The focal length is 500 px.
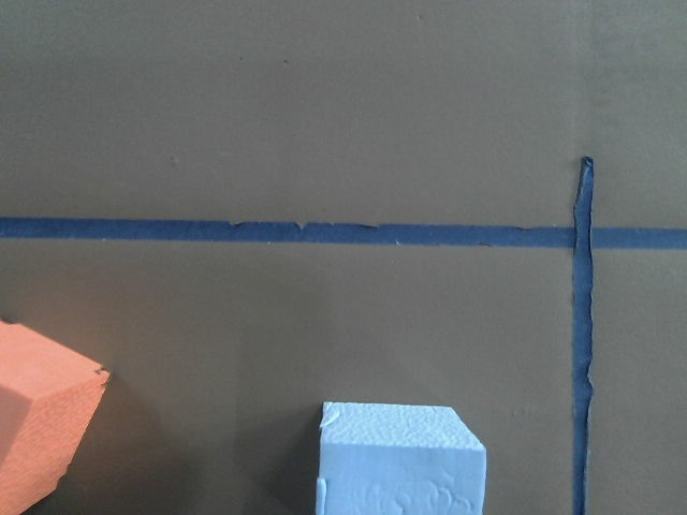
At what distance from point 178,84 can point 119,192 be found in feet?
0.19

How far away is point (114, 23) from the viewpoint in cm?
23.9

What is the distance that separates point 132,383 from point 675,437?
257 millimetres

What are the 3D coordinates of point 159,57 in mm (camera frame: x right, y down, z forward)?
(-88, -97, 239)

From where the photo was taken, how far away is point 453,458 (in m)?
0.17

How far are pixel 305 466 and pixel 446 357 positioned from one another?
3.27 inches

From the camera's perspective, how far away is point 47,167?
0.24m

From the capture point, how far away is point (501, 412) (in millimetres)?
234

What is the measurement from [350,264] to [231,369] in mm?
75

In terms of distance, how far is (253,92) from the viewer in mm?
239

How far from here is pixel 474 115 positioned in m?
0.24

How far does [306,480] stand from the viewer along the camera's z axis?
0.766ft

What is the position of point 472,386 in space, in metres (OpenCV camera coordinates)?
(0.061, 0.059, 0.235)

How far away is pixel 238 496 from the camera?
23.3cm

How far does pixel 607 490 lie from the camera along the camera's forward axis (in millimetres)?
234

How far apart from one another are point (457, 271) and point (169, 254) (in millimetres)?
137

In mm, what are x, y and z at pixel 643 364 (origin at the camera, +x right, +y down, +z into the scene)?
(142, 49, 235)

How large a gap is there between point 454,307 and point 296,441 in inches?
3.83
